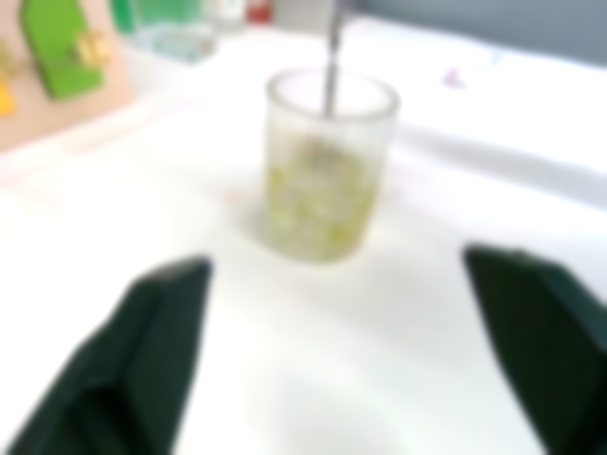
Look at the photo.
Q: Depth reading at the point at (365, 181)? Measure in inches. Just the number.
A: 8.3
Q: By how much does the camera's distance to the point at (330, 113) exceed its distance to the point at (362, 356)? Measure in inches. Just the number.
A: 1.7
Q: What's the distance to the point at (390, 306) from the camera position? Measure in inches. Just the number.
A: 8.2
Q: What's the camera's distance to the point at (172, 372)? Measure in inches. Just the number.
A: 2.9
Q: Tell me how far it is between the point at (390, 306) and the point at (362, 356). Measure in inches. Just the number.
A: 1.5
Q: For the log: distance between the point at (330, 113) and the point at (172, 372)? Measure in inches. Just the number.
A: 7.3
